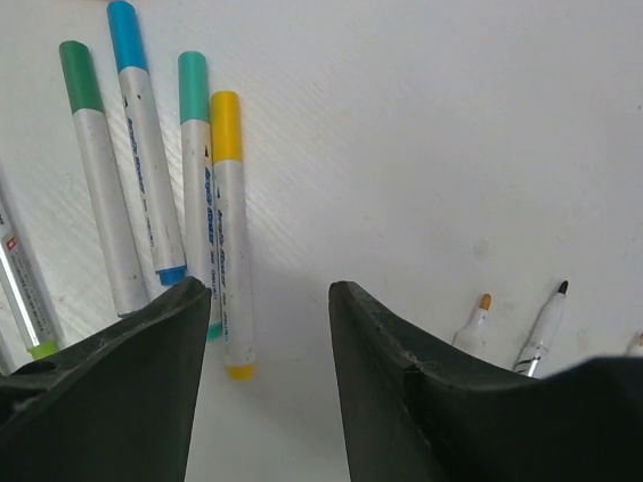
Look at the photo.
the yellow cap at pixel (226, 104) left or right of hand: Left.
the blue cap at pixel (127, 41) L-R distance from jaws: 6.0 cm left.
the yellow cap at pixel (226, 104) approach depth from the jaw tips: 8.2 cm.
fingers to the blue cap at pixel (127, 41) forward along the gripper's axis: 10.0 cm.
